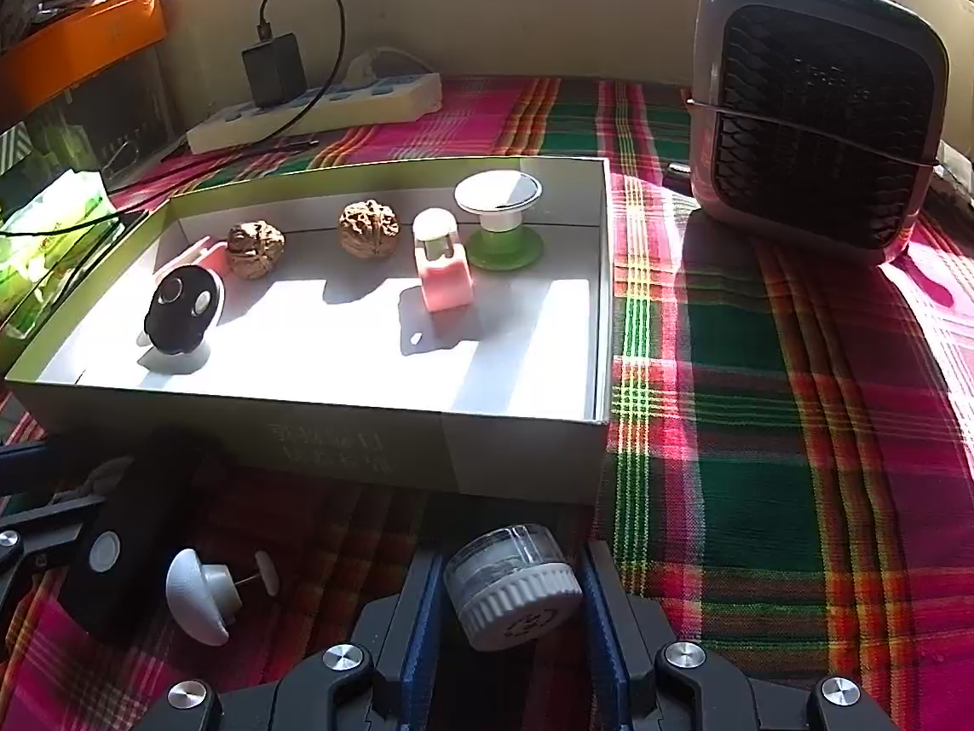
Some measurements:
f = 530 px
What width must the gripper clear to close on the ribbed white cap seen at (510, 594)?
2.5cm

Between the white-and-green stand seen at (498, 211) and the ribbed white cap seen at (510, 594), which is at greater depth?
the white-and-green stand

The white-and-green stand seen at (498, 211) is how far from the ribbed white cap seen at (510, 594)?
14.1cm

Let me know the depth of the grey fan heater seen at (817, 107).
15.9cm

